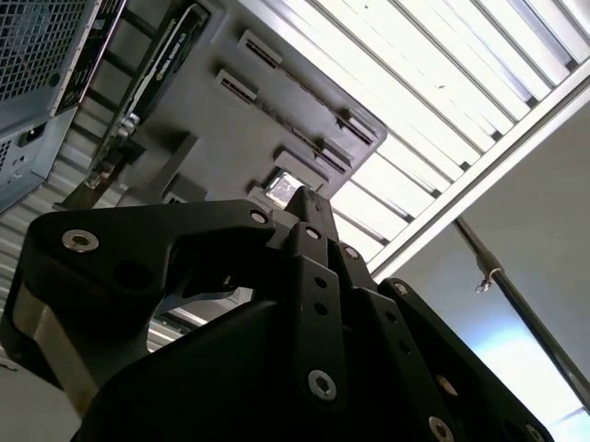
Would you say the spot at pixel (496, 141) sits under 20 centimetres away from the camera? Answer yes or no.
No
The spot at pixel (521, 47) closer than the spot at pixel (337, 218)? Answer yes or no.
Yes
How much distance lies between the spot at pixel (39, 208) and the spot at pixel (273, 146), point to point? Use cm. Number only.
26.8
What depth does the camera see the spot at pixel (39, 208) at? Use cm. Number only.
39.4
